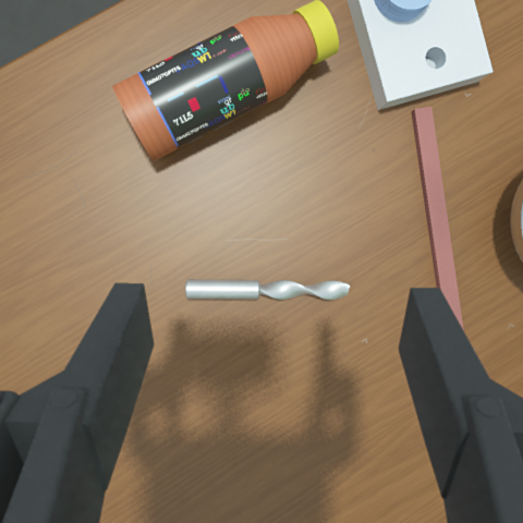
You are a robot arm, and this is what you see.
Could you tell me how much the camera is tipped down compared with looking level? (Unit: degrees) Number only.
85
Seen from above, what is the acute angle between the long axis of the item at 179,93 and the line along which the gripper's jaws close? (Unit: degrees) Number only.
29
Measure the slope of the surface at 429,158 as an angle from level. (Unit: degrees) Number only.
0
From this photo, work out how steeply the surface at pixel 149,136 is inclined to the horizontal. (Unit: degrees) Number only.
41
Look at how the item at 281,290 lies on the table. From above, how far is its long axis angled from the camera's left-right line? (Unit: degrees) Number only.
1
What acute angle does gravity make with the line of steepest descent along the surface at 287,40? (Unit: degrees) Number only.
68
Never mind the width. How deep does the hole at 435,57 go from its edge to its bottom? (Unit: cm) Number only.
1.5
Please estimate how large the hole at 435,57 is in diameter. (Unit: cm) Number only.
1.3
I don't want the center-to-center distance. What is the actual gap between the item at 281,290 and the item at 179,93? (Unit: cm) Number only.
7.0
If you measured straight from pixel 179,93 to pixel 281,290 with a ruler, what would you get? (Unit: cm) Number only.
12.3
